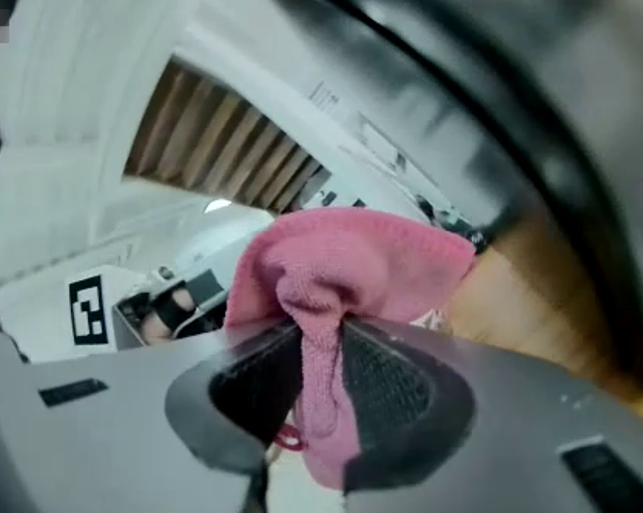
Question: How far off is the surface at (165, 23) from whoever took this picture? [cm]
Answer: Approximately 82.1 cm.

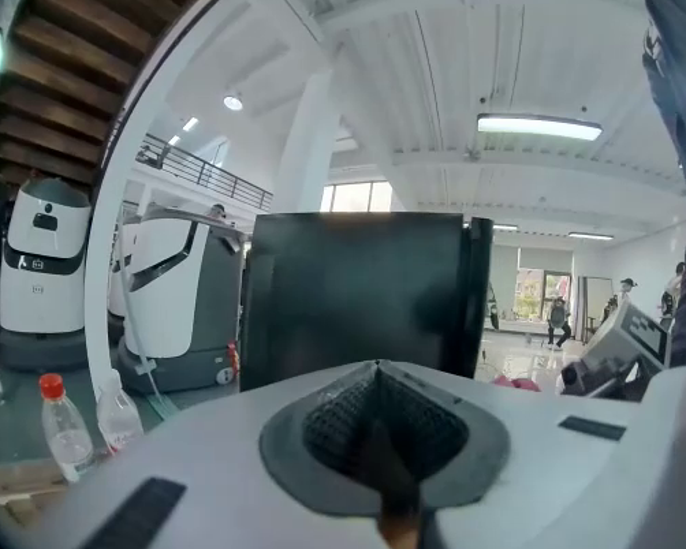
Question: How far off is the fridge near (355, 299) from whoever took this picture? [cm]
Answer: Approximately 27.8 cm.

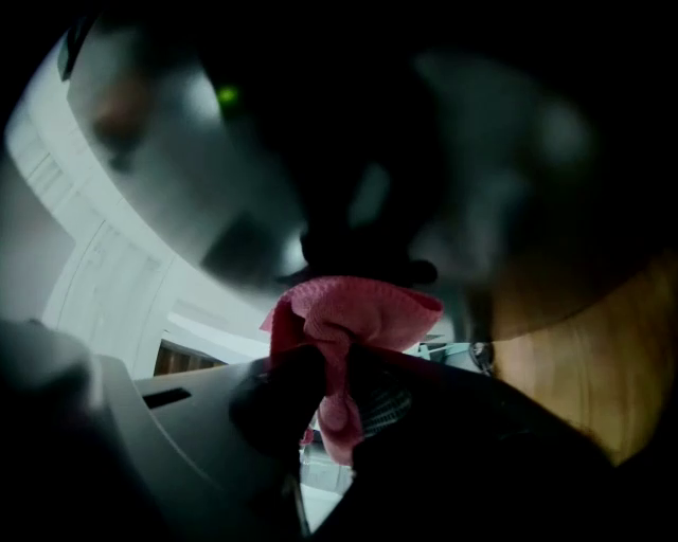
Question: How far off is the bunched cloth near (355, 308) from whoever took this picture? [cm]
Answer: Approximately 9.7 cm.

